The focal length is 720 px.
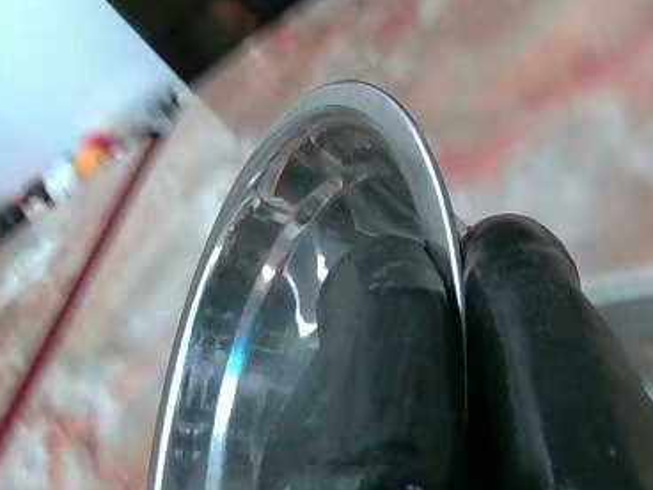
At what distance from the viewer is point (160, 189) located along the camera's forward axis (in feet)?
2.46

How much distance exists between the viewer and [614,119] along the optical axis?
323 millimetres

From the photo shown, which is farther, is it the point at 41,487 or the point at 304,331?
the point at 41,487

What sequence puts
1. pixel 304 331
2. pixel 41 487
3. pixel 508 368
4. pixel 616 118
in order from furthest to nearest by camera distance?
pixel 41 487, pixel 616 118, pixel 304 331, pixel 508 368

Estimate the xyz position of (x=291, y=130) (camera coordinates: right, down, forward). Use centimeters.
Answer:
(-0.7, -2.5, 16.2)

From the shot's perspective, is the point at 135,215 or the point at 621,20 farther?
the point at 135,215

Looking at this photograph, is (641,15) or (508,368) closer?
(508,368)

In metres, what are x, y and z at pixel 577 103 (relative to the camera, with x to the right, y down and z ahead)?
(0.127, -0.071, 0.353)

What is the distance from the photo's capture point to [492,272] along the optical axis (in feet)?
0.26

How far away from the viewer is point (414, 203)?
10.0 cm

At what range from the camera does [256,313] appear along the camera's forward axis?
200 millimetres

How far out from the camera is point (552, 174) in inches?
12.80

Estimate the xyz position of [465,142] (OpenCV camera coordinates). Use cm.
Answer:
(7.9, -5.7, 40.1)

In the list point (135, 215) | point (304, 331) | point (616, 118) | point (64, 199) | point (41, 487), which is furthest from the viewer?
point (64, 199)

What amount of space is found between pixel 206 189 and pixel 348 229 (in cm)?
50.2

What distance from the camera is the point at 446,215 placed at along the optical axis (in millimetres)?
91

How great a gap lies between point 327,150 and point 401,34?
46.6 centimetres

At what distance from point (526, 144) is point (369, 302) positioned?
1.004ft

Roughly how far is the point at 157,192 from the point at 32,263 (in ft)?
0.95

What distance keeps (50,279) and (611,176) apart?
0.70m

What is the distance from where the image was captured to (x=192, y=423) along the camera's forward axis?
0.674 feet

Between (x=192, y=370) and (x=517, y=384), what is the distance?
154mm

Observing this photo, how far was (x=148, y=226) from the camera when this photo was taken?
693mm
